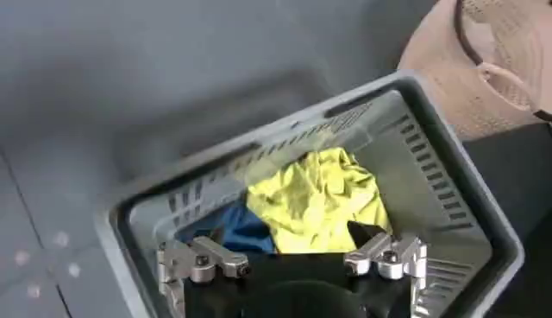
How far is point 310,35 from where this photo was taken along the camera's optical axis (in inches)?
28.34

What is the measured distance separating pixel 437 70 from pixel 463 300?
441 mm

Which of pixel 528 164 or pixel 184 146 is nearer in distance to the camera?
pixel 184 146

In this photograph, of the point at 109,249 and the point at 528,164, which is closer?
the point at 109,249

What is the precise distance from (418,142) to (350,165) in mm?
127

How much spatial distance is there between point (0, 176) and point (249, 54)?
1.611ft

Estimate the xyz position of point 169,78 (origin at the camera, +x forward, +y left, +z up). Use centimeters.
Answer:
(56.0, 21.2, 16.6)

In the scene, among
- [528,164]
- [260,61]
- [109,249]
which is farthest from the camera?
[528,164]

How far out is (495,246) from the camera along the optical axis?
14.96 inches

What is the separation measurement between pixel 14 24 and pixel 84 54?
0.114 m

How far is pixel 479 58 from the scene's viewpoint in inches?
19.55

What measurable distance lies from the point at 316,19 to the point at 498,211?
0.605 m

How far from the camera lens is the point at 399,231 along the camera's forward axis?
0.509m

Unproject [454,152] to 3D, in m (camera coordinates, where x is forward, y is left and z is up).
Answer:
(0.392, -0.245, 0.014)

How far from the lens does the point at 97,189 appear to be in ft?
1.500

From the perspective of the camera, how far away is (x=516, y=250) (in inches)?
14.37

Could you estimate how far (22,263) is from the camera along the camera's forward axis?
397mm

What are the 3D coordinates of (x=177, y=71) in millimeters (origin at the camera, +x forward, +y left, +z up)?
(571, 200, 183)

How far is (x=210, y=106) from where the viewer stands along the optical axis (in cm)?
57.0

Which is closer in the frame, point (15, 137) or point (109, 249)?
point (109, 249)

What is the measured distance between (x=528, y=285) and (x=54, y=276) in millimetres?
835

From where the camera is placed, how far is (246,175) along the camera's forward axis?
0.393 m

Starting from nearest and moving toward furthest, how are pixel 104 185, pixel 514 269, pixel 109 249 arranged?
pixel 109 249
pixel 514 269
pixel 104 185
